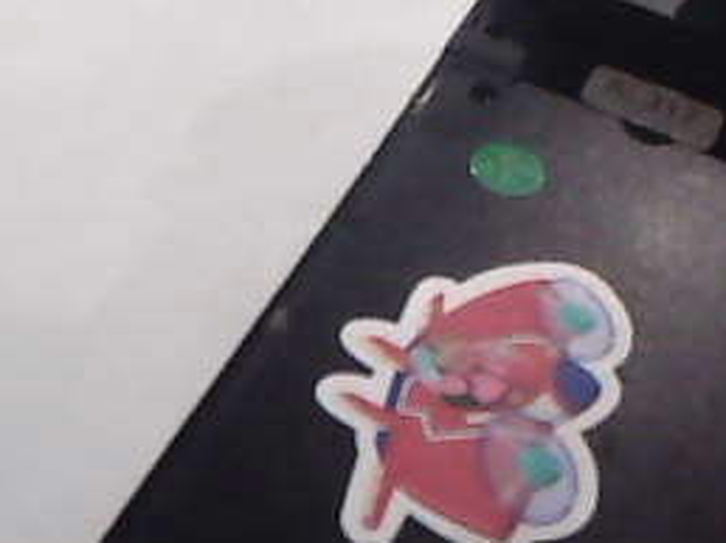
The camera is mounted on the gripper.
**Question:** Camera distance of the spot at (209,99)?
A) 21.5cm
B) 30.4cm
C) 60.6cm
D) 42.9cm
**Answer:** A

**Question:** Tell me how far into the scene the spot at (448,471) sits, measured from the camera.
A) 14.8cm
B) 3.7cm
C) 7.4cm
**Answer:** A

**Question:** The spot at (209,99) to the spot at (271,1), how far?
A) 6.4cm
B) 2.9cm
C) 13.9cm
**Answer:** B

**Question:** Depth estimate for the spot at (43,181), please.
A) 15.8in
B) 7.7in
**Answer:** B

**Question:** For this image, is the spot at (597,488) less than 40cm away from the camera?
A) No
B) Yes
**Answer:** B

